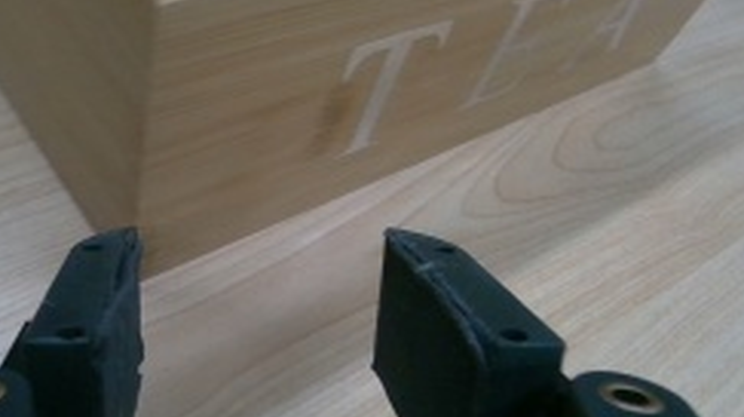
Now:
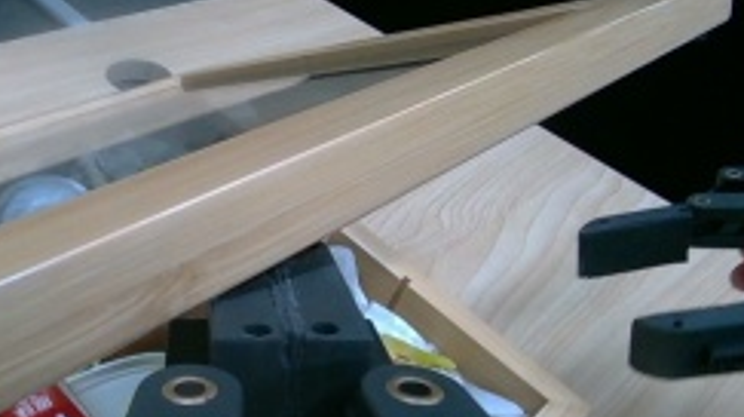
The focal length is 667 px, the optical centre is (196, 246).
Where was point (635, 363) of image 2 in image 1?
moved
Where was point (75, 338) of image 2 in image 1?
moved
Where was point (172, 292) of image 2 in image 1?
moved
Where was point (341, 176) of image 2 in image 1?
moved
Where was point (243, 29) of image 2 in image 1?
out of view
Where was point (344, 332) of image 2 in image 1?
on the gripper
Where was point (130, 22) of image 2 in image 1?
out of view
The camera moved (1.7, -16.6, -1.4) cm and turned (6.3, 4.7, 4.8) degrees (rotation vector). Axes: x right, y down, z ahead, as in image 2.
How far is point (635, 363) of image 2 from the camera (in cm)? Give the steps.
Same point in image 1: it moved, so can't triangulate
Estimated depth ≈ 22.1 cm
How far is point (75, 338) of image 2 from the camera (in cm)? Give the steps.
Same point in image 1: it moved, so can't triangulate
Estimated depth ≈ 7.5 cm
